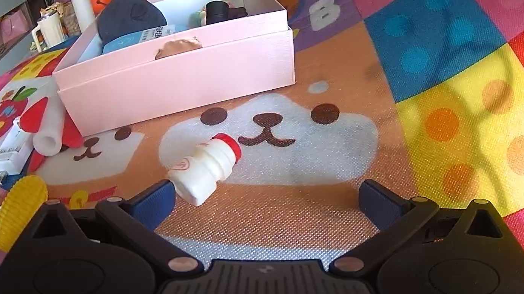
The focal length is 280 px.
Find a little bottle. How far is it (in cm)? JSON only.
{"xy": [196, 176], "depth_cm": 14.0}
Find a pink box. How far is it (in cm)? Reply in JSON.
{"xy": [246, 55], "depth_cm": 21.1}
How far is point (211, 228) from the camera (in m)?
0.14
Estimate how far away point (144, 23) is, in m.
0.28
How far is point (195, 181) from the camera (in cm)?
13.8
